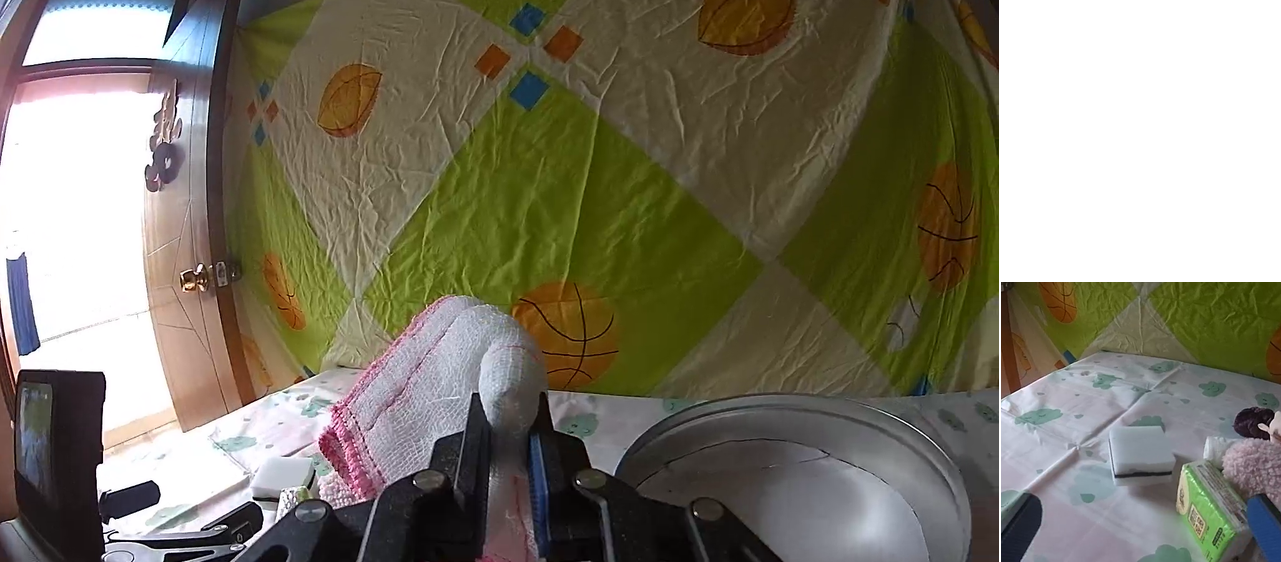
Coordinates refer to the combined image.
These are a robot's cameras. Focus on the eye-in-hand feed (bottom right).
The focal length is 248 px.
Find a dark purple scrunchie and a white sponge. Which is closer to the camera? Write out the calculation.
Dark purple scrunchie: pixel (1251, 421), depth ≈ 27.3 cm
White sponge: pixel (1141, 450), depth ≈ 22.1 cm
Depths: 22.1 < 27.3
Closer: white sponge
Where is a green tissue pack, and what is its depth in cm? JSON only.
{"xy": [1210, 516], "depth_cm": 15.0}
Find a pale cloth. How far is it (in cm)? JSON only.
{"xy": [1037, 472], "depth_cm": 23.5}
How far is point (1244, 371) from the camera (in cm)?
44.2
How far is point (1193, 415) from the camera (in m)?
0.333
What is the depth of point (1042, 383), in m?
0.424
